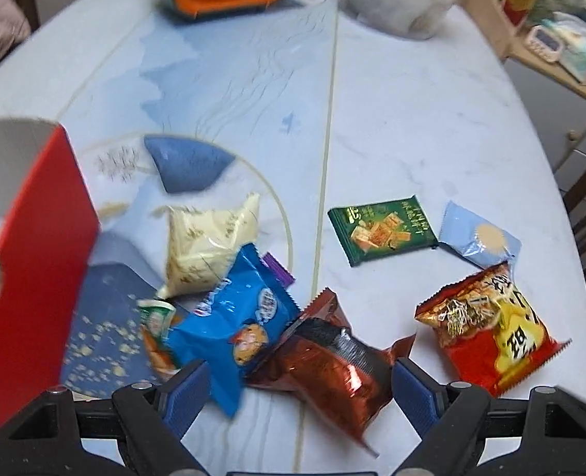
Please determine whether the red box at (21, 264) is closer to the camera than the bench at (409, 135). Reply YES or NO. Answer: YES
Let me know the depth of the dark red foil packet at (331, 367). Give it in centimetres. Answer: Somewhere near 20 cm.
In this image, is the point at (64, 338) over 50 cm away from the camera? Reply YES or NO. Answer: NO
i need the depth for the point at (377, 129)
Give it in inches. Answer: Around 16 in.
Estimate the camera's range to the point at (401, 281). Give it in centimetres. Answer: The depth is 30 cm.
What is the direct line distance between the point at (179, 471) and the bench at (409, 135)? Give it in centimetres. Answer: About 41 cm.
